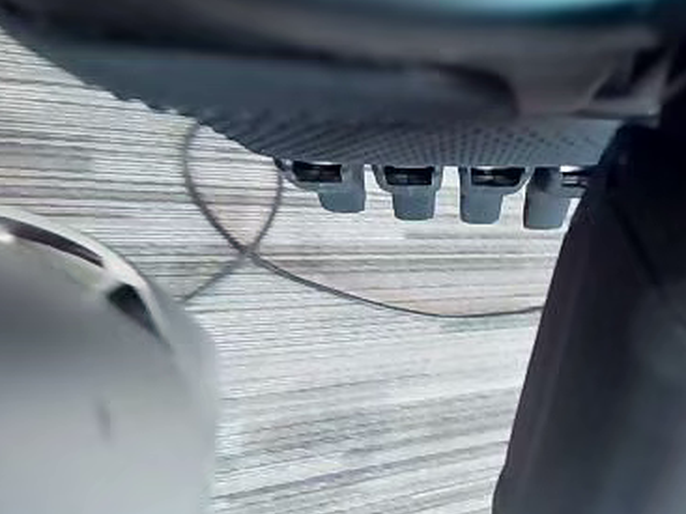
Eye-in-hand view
Question: Would you say point x=238, y=320 lies more than 30 cm from where the camera is? Return a boolean.
Answer: true

Question: Which of these is closer to the viewer: point x=496, y=354 or point x=257, y=6?
Answer: point x=257, y=6

Question: distance from camera to point x=15, y=513 in centimetres?
Answer: 13.7

Question: Let me know the depth of point x=21, y=195. Measure in centimetres.
Answer: 56.6

Question: Estimate the camera's range to point x=417, y=339. Measure in centimetres.
Answer: 64.4

Question: Compute the depth of point x=133, y=51 in camera coordinates. Measure in centimetres.
Answer: 5.8

